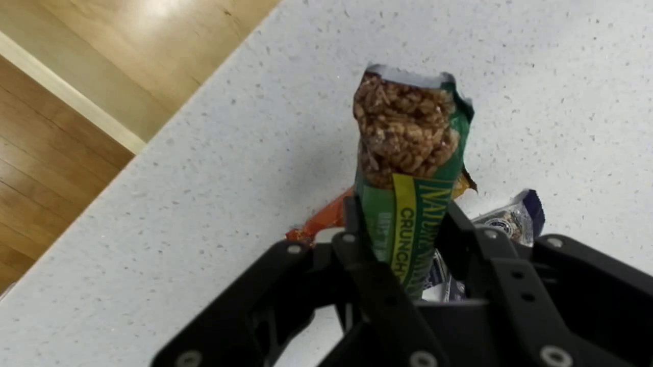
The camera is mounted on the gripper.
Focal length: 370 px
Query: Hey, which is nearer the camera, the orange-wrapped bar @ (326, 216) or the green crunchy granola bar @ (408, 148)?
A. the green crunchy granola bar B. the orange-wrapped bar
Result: A.
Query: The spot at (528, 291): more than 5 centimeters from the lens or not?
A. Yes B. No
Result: A.
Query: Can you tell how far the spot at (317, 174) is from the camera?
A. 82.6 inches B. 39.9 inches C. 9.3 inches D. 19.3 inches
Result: C.
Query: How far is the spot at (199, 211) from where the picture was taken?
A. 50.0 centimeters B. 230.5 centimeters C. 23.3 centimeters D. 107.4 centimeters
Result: C.
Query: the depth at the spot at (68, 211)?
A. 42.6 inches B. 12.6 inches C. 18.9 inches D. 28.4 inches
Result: A.
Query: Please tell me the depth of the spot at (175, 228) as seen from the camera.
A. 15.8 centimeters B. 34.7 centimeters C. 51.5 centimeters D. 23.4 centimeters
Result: D.
